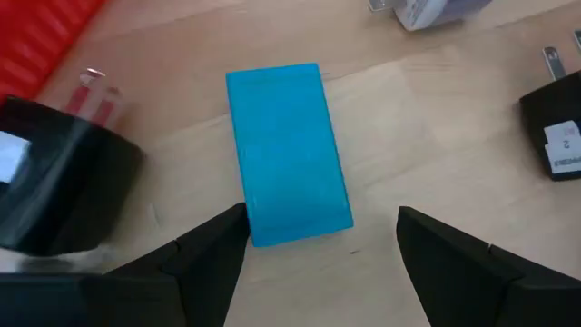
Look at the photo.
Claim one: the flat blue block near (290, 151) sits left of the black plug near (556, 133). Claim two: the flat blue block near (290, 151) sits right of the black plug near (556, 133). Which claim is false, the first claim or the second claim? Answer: the second claim
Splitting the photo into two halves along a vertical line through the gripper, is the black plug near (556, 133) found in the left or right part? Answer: right
